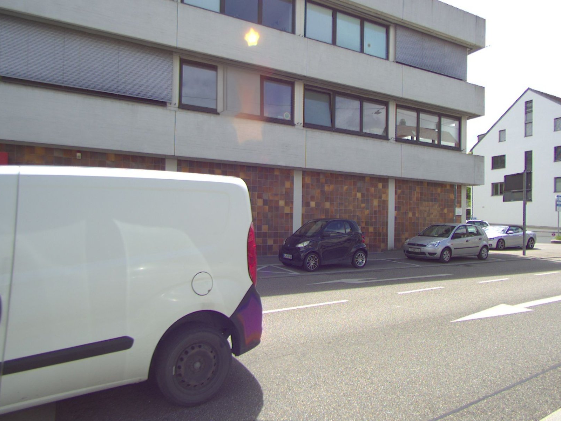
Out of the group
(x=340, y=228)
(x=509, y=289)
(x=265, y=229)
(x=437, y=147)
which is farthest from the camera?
(x=437, y=147)

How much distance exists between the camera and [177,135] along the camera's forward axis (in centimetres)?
1176

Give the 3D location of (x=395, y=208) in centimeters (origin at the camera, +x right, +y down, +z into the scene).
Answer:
(566, -10, 1725)

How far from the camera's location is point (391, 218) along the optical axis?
17.1 m

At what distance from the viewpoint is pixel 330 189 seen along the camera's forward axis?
15.4m

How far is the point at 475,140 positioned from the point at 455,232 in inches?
1543

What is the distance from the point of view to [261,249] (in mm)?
3011

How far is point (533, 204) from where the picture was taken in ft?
133

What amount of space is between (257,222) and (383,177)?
14821 mm

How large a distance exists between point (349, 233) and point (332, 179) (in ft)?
15.7

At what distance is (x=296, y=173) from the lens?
48.0 ft

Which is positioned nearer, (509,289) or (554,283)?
(509,289)

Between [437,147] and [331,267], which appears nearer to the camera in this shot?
[331,267]

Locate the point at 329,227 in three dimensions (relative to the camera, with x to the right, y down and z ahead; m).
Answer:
(1.67, 0.56, 12.01)

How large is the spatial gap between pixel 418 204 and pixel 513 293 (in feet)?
36.9

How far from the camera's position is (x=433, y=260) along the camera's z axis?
1314 cm

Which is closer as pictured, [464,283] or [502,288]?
[502,288]

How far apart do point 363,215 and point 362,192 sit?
3.53 ft

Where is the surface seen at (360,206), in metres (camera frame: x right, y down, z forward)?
(3.74, -0.16, 16.24)

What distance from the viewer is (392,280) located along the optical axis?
28.3ft

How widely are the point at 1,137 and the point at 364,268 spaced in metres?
11.5

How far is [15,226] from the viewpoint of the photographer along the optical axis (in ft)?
11.2

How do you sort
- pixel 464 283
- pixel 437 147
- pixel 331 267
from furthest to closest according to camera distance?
pixel 437 147
pixel 331 267
pixel 464 283
